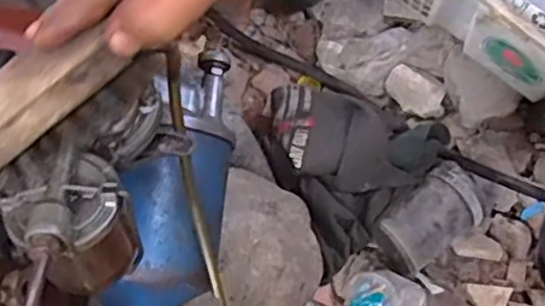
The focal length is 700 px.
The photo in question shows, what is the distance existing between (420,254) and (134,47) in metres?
0.543

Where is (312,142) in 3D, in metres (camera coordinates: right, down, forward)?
(0.045, -0.012, 0.797)

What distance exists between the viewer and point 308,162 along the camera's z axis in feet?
2.553

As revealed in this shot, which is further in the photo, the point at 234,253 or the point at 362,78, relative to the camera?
the point at 362,78

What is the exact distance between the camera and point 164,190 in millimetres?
509

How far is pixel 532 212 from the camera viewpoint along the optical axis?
83.4 centimetres

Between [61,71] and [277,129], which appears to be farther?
[277,129]

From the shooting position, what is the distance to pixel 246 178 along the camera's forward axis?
705 mm

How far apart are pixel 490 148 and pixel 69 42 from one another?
2.194ft

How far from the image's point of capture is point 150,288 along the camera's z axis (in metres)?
0.506

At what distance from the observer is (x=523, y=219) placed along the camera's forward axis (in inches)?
32.85

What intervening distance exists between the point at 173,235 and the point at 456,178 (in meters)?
0.388

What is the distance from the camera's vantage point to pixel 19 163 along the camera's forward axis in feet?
1.101

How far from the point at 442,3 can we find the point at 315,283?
38.6 cm

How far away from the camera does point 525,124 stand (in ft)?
2.961

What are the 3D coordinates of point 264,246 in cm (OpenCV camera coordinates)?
(-0.7, 7.9, 60.4)

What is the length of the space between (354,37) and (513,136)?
25.3cm

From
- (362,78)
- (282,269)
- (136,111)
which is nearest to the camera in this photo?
(136,111)

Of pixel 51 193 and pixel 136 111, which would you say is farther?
pixel 136 111

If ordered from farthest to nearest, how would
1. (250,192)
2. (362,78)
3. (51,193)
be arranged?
(362,78), (250,192), (51,193)

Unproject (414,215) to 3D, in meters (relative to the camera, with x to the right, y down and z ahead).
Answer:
(0.155, 0.068, 0.769)

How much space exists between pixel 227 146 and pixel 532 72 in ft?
1.384

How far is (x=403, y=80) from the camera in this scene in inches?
35.39
